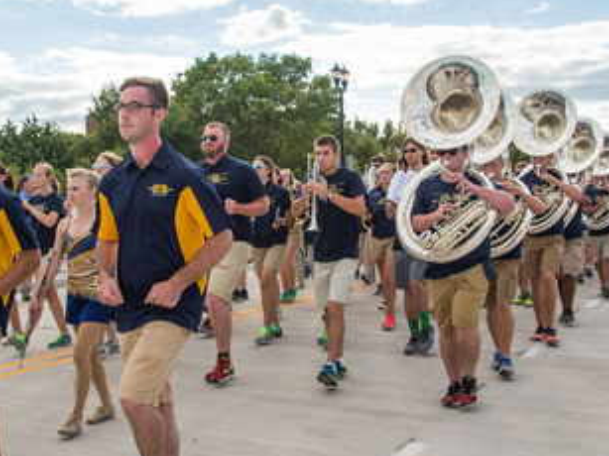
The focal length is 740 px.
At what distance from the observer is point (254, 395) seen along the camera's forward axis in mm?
5886

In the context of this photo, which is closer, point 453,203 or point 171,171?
point 171,171

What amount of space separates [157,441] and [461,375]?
9.09ft

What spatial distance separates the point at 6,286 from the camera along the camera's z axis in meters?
3.68

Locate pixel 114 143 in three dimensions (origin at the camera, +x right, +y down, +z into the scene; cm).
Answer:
(-1370, -608, 5217)

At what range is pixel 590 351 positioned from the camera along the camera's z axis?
758 centimetres

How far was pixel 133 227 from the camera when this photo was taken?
344 centimetres

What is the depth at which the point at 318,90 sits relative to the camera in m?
55.2

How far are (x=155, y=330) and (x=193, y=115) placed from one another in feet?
153

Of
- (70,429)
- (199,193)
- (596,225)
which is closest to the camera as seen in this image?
(199,193)

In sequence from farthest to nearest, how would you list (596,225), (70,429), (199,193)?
(596,225) → (70,429) → (199,193)

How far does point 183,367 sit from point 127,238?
3.61 meters

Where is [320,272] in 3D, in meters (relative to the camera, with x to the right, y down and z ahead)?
(0.15, 0.42, 7.06)

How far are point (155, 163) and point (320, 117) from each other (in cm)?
5275

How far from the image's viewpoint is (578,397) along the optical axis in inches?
229

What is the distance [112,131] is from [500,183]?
49.8m

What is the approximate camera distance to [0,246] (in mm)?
3764

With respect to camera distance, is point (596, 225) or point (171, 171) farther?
point (596, 225)

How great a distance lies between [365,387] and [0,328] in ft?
10.6

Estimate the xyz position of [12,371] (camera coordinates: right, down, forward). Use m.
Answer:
(-2.67, 1.31, 6.70)

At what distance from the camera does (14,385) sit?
621 centimetres

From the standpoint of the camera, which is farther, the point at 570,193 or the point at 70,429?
the point at 570,193

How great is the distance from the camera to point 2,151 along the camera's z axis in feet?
163
